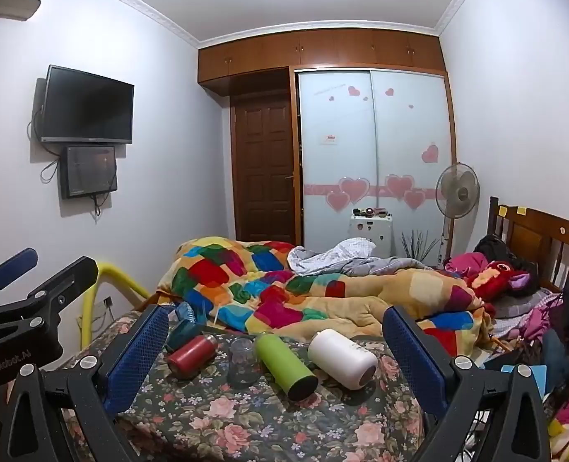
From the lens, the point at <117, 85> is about 1.2m away.
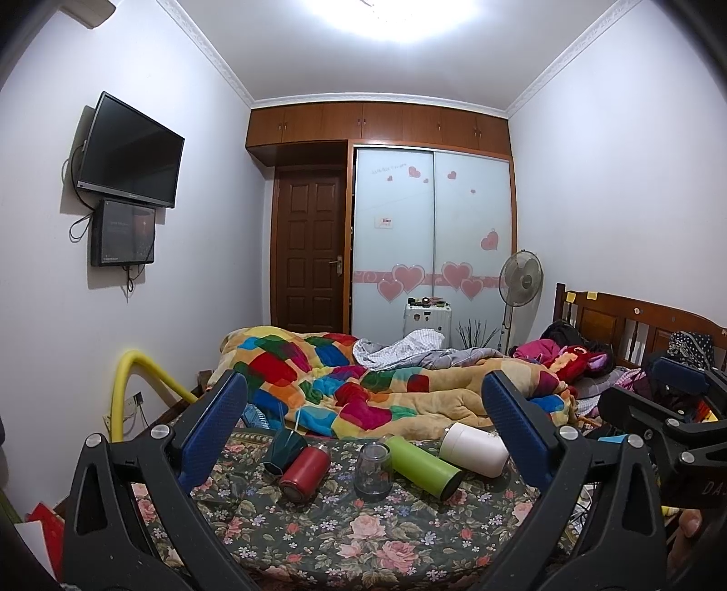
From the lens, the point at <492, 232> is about 2.4m away.
